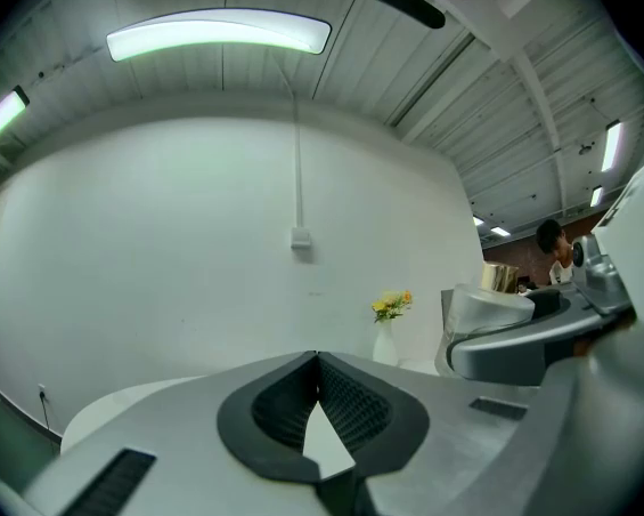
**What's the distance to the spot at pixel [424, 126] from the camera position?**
about 131 centimeters

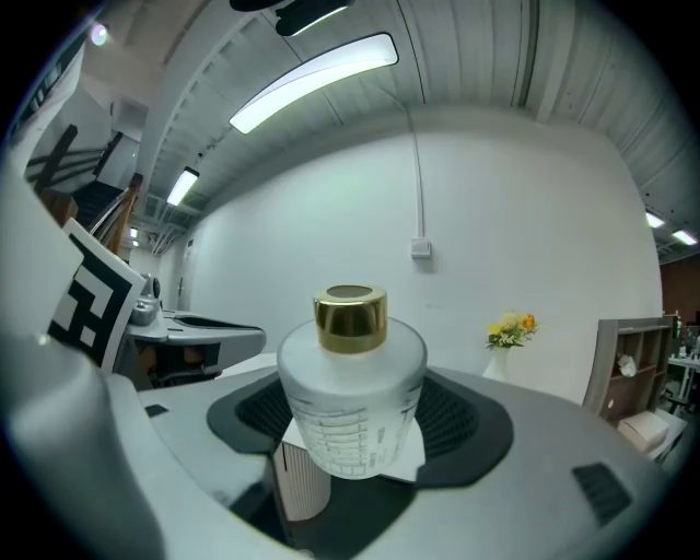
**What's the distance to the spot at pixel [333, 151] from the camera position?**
about 109 centimeters

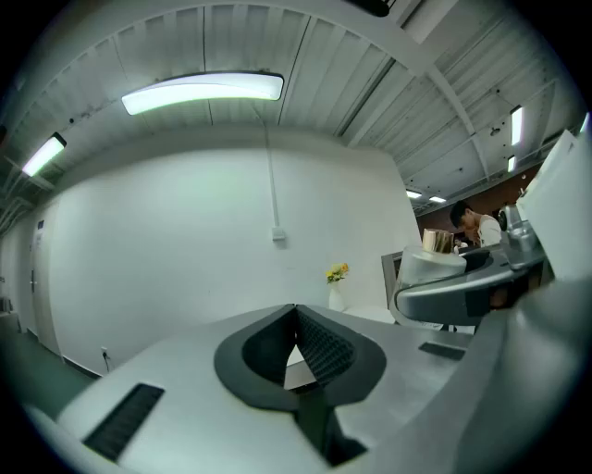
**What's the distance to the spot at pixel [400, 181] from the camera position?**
about 182 centimeters

